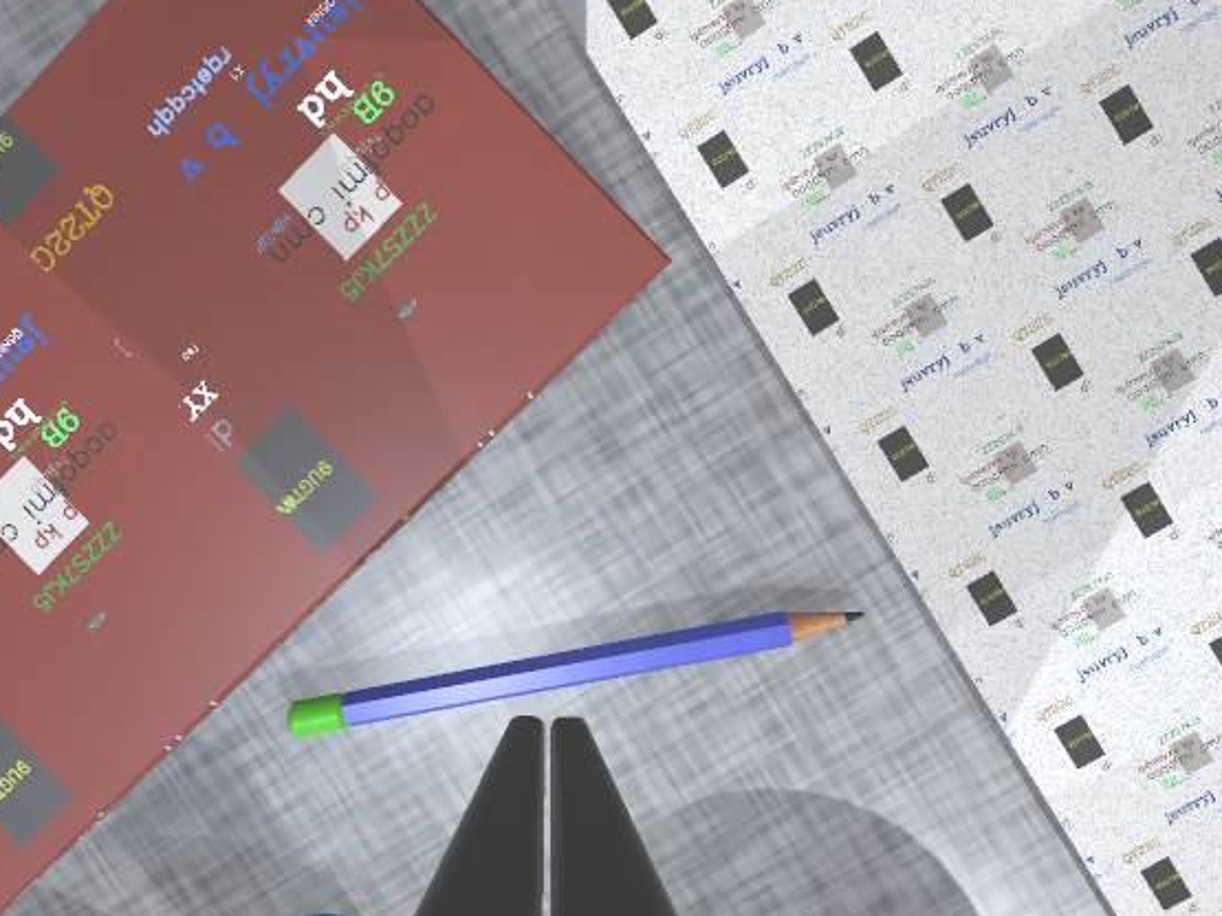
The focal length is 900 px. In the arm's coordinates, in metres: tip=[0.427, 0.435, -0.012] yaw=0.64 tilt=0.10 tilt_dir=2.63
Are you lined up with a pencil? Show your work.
Pencil: pixel (560, 670)
Going straight down, the gripper lands at: (555, 681)
Offset right in the picture ~ 0.000 m
Offset up in the picture ~ 0.002 m
Picture right, in the arm's axes = (cos(yaw), sin(yaw)) = (cos(0.64), sin(0.64)) = (0.802, 0.597)
Picture up, in the arm's axes = (-sin(yaw), cos(yaw)) = (-0.597, 0.802)
Move = offset right * picture right + offset up * picture up = 0.000 * (0.802, 0.597) + 0.002 * (-0.597, 0.802) = (-0.001, 0.002) m
Goal = tip + move = (0.427, 0.435) + (-0.001, 0.002) = (0.426, 0.437) m
Distance to move = sqrt((-0.001)**2 + 0.002**2) = 0.002 m
Lined up (within 0.02 m)? 0.002 < 0.02, so yes
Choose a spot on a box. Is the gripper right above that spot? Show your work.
Box: pixel (177, 373)
Going straight down, the gripper lands at: (555, 681)
Offset right in the picture ~ -0.064 m
Offset up in the picture ~ 0.059 m
Picture right, in the arm's axes = (cos(yaw), sin(yaw)) = (cos(0.64), sin(0.64)) = (0.802, 0.597)
Picture up, in the arm's axes = (-sin(yaw), cos(yaw)) = (-0.597, 0.802)
Move = offset right * picture right + offset up * picture up = -0.064 * (0.802, 0.597) + 0.059 * (-0.597, 0.802) = (-0.087, 0.009) m
Goal = tip + move = (0.427, 0.435) + (-0.087, 0.009) = (0.340, 0.444) m
Distance to move = sqrt((-0.087)**2 + 0.009**2) = 0.087 m
Lined up (within 0.02 m)? 0.087 >= 0.02, so no
